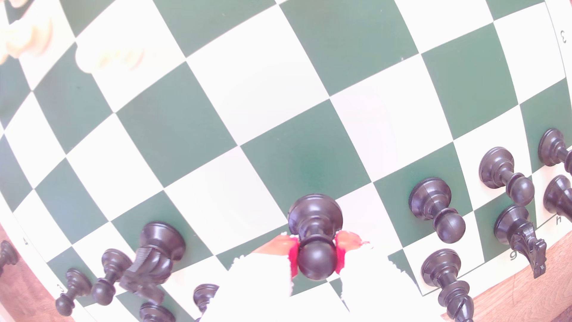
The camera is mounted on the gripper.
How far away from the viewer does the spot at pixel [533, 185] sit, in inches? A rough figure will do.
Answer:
about 5 inches
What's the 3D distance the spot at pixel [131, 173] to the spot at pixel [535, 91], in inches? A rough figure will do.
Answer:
about 7 inches
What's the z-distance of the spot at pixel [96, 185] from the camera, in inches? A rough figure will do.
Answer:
about 6 inches
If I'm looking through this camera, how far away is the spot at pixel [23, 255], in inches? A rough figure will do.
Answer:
about 6 inches
